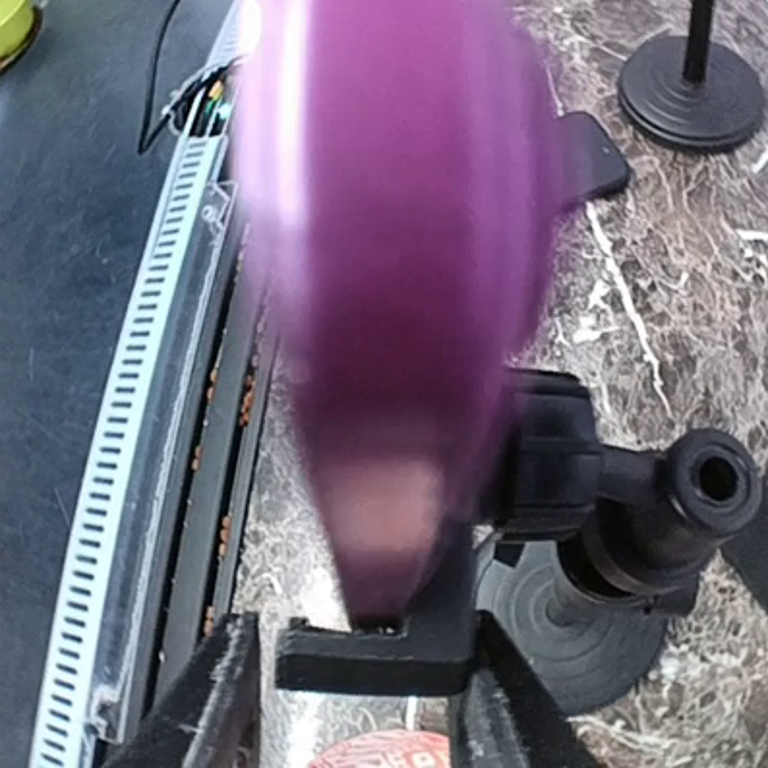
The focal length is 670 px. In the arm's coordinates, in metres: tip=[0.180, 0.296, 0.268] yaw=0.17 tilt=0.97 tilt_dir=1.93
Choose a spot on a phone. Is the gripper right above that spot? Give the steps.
Phone: at (596, 173)
Going straight down, the gripper lands at: (351, 642)
Gap right in the image ≈ 0.099 m
Gap up in the image ≈ 0.274 m
Image right, in the arm's axes = (cos(yaw), sin(yaw)) = (cos(0.17), sin(0.17)) = (0.986, 0.169)
Image up, in the arm's axes = (-sin(yaw), cos(yaw)) = (-0.169, 0.986)
Move = gap right × image right + gap up × image up = 0.099 × (0.986, 0.169) + 0.274 × (-0.169, 0.986) = (0.051, 0.287) m
Target = tip + move = (0.180, 0.296) + (0.051, 0.287) = (0.231, 0.583) m
Length of the move = √(0.051² + 0.287²) = 0.291 m
Lined up (within 0.02 m)? 0.291 ≥ 0.02, so no
